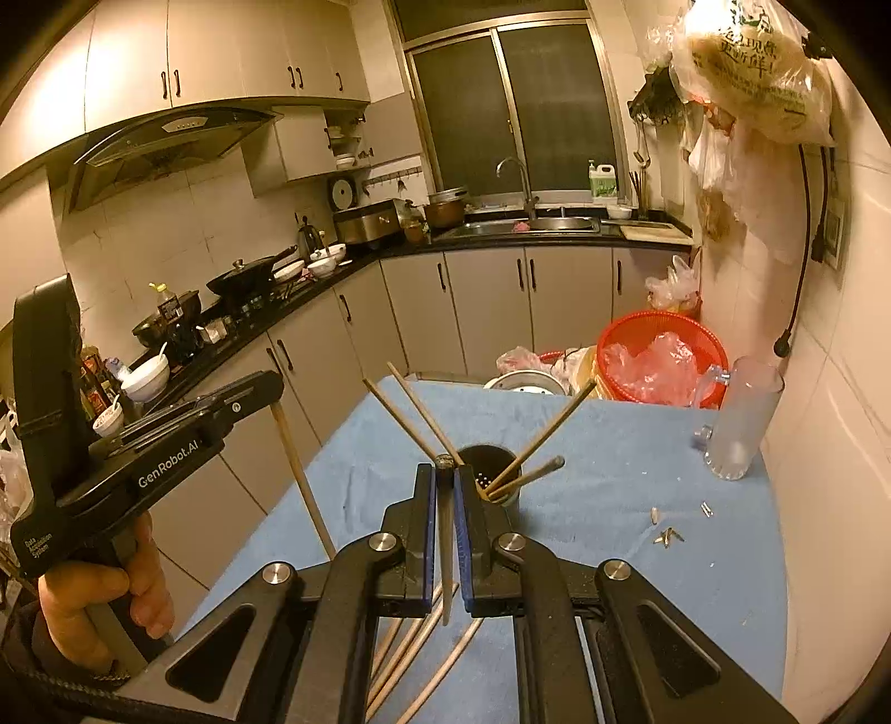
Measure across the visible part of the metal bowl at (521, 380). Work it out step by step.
Physical size: about 18.1 cm
Opposite edges: (494, 378), (560, 383)
Size in the image = sqrt((560 - 494)^2 + (383 - 378)^2) = 66 px
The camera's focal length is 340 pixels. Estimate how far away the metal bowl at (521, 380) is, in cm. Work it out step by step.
Depth = focal length * physical size / size in the image = 340 * 18.1 / 66 = 93.2 cm
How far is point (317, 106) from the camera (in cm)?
127.7
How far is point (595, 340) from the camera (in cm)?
141.0
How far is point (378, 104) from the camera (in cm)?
152.0
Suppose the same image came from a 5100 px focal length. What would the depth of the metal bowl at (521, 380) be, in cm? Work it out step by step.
Depth = focal length * physical size / size in the image = 5100 * 18.1 / 66 = 1398.6 cm
